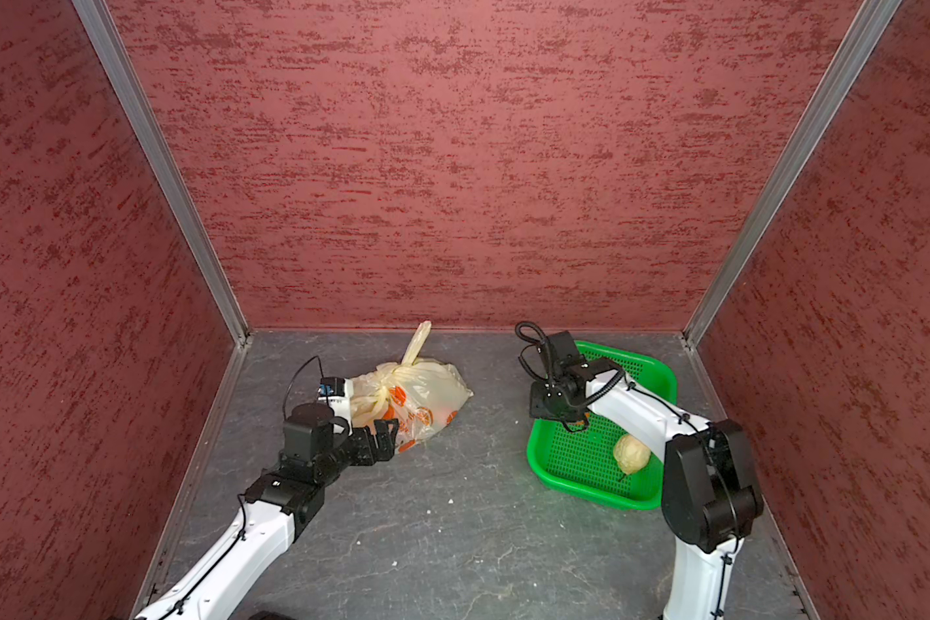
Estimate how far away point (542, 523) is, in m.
0.915
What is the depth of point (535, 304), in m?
1.203
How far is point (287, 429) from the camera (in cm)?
61.9
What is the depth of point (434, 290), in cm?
116.8
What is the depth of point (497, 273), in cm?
112.6
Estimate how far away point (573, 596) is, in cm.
83.2
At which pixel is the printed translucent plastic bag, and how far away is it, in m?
(423, 396), 0.979 m
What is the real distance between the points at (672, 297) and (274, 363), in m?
1.008
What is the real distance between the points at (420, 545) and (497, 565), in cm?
14.6
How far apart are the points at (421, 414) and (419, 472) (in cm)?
12.1
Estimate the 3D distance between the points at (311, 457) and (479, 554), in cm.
40.9
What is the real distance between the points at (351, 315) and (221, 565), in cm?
83.1
